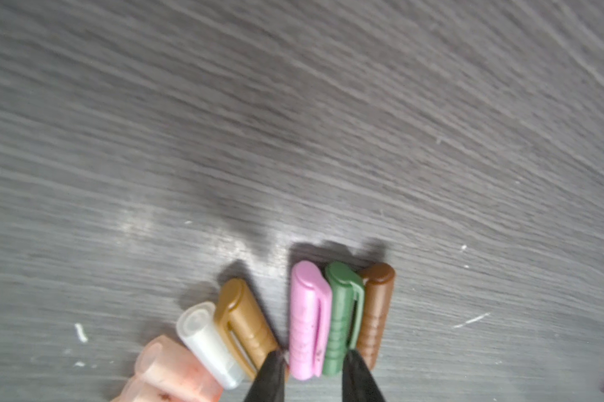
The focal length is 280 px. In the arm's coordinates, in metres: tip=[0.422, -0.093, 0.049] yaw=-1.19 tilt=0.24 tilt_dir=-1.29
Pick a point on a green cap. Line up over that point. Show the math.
Green cap: at (341, 316)
Spot straight below the gripper: (295, 316)
Offset right in the image ≈ 0.019 m
Offset up in the image ≈ -0.003 m
Image right, in the arm's axes = (cos(yaw), sin(yaw)) = (cos(-1.19), sin(-1.19)) = (0.372, -0.928)
Image up, in the arm's axes = (-sin(yaw), cos(yaw)) = (0.928, 0.372)
Move = offset right × image right + offset up × image up = 0.019 × (0.372, -0.928) + (-0.003) × (0.928, 0.372) = (0.004, -0.019) m
Goal = tip + move = (0.422, -0.093) + (0.004, -0.019) = (0.426, -0.112) m
Distance to move = √(0.004² + (-0.019)²) = 0.019 m
Already lined up (within 0.02 m)? 0.019 < 0.02, so yes
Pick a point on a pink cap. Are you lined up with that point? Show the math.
Pink cap: at (306, 321)
Spot straight below the gripper: (295, 316)
Offset right in the image ≈ 0.005 m
Offset up in the image ≈ -0.002 m
Image right, in the arm's axes = (cos(yaw), sin(yaw)) = (cos(-1.19), sin(-1.19)) = (0.372, -0.928)
Image up, in the arm's axes = (-sin(yaw), cos(yaw)) = (0.928, 0.372)
Move = offset right × image right + offset up × image up = 0.005 × (0.372, -0.928) + (-0.002) × (0.928, 0.372) = (0.000, -0.005) m
Goal = tip + move = (0.422, -0.093) + (0.000, -0.005) = (0.422, -0.098) m
Distance to move = √(0.000² + (-0.005)²) = 0.005 m
Lined up (within 0.02 m)? 0.005 < 0.02, so yes
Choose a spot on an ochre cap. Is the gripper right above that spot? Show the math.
Ochre cap: at (242, 321)
Spot straight below the gripper: (295, 316)
Offset right in the image ≈ -0.020 m
Offset up in the image ≈ 0.004 m
Image right, in the arm's axes = (cos(yaw), sin(yaw)) = (cos(-1.19), sin(-1.19)) = (0.372, -0.928)
Image up, in the arm's axes = (-sin(yaw), cos(yaw)) = (0.928, 0.372)
Move = offset right × image right + offset up × image up = -0.020 × (0.372, -0.928) + 0.004 × (0.928, 0.372) = (-0.004, 0.020) m
Goal = tip + move = (0.422, -0.093) + (-0.004, 0.020) = (0.418, -0.073) m
Distance to move = √((-0.004)² + 0.020²) = 0.02040 m
Lined up (within 0.02 m)? 0.02040 ≥ 0.02, so no
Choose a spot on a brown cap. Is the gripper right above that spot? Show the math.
Brown cap: at (376, 312)
Spot straight below the gripper: (295, 316)
Offset right in the image ≈ 0.036 m
Offset up in the image ≈ -0.005 m
Image right, in the arm's axes = (cos(yaw), sin(yaw)) = (cos(-1.19), sin(-1.19)) = (0.372, -0.928)
Image up, in the arm's axes = (-sin(yaw), cos(yaw)) = (0.928, 0.372)
Move = offset right × image right + offset up × image up = 0.036 × (0.372, -0.928) + (-0.005) × (0.928, 0.372) = (0.009, -0.035) m
Goal = tip + move = (0.422, -0.093) + (0.009, -0.035) = (0.431, -0.128) m
Distance to move = √(0.009² + (-0.035)²) = 0.036 m
Lined up (within 0.02 m)? 0.036 ≥ 0.02, so no
